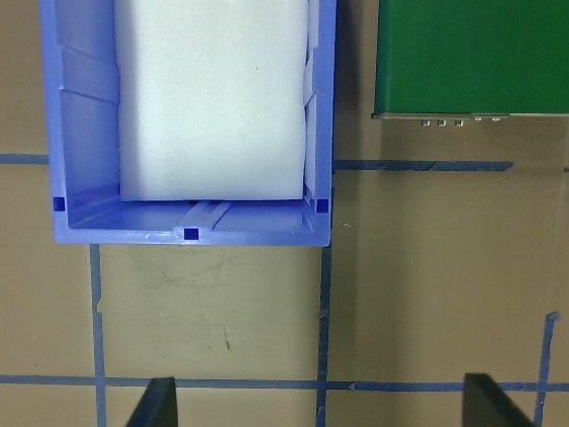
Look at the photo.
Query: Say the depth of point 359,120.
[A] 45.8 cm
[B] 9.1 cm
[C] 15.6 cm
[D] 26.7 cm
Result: A
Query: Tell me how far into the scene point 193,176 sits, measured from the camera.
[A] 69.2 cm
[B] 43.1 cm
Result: B
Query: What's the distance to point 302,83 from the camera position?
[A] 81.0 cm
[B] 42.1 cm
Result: B
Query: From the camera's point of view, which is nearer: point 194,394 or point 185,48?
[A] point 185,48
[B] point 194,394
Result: A
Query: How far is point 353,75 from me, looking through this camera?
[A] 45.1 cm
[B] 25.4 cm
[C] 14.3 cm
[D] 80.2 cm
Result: A
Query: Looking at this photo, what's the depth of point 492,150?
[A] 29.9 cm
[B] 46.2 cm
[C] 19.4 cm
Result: B
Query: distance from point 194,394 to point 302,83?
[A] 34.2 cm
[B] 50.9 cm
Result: A
